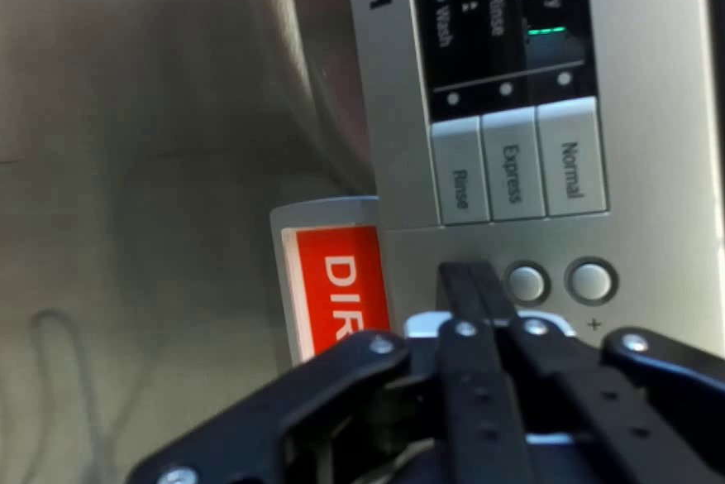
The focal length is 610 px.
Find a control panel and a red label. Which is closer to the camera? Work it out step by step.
Control panel: pixel (653, 170), depth ≈ 15.6 cm
Red label: pixel (342, 287), depth ≈ 22.3 cm
Comparison: 15.6 < 22.3
Closer to the camera: control panel
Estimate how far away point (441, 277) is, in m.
0.16
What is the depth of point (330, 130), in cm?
22.2
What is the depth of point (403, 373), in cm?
12.0
